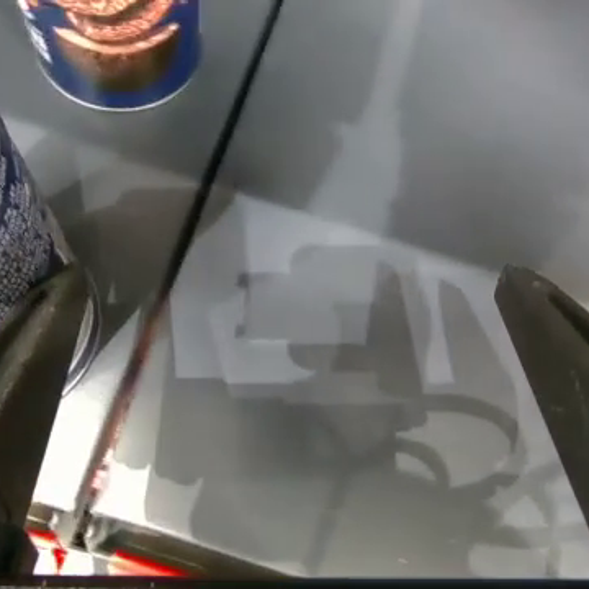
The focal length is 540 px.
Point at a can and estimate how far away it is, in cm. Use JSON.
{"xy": [116, 46], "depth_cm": 19.3}
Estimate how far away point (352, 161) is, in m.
0.226
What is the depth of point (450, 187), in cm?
22.7
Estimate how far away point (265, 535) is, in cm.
18.5
